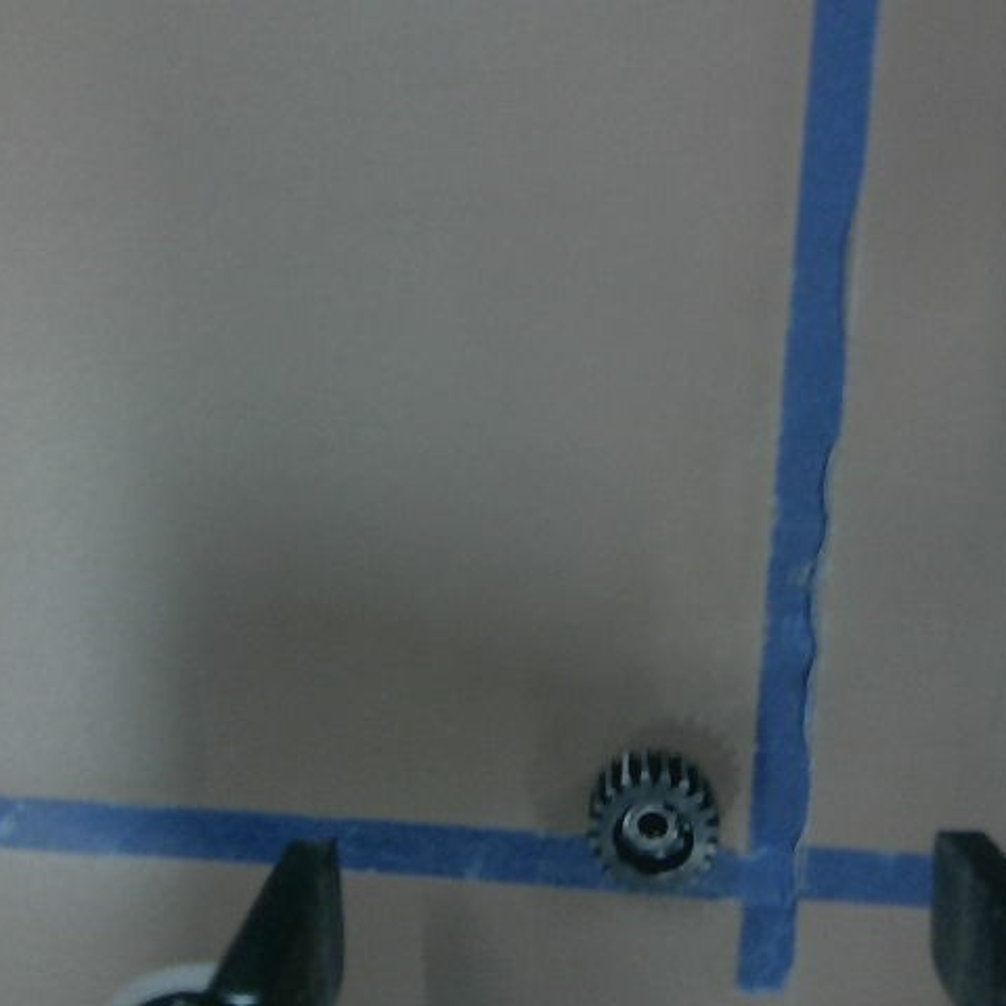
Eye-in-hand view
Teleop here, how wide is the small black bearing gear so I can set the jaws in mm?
About 21 millimeters
